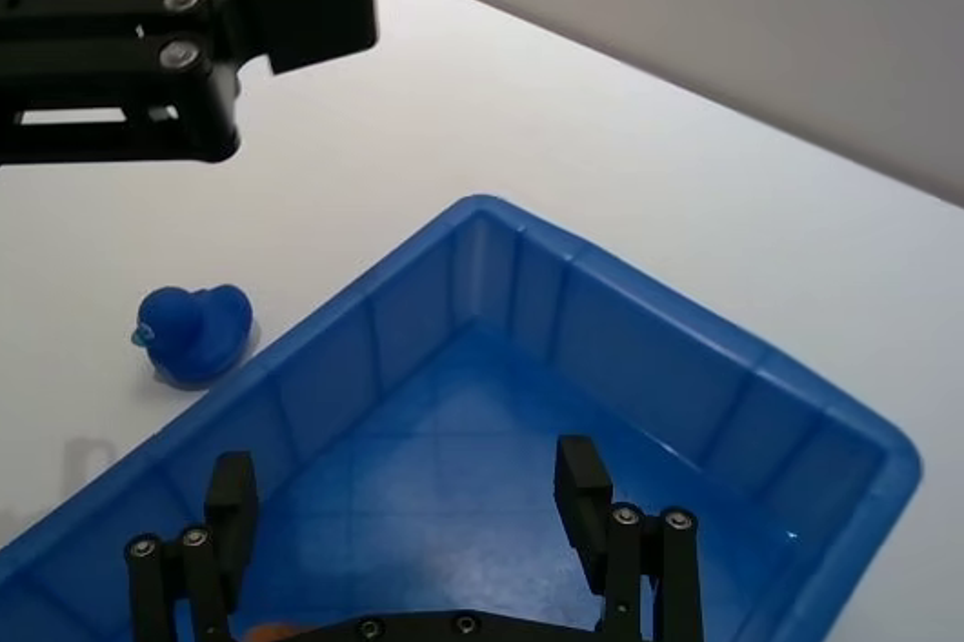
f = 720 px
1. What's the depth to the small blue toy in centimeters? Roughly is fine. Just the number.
31
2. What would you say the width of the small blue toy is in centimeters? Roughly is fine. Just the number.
5
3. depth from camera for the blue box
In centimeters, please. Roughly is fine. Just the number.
31
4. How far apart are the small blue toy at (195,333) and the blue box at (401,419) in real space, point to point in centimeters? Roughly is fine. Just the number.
10
